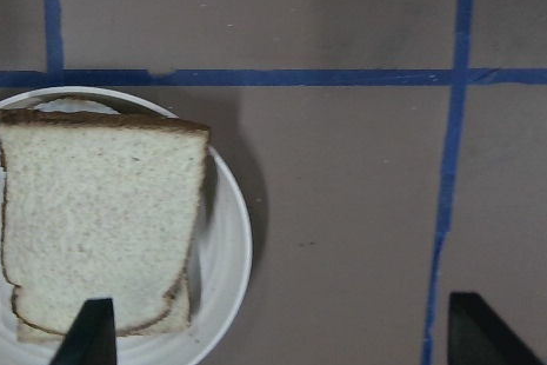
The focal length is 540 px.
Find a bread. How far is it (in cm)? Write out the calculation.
Location: (102, 188)
Edges: (2, 224), (193, 224)
Size in pixels = 193 - 2 = 191 px
Actual size ~ 10.4 cm
Depth = focal length * actual size / size in pixels = 540 * 10.4 / 191 = 29.4 cm
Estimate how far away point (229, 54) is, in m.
0.33
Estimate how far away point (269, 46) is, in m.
0.33
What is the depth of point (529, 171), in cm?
35.2
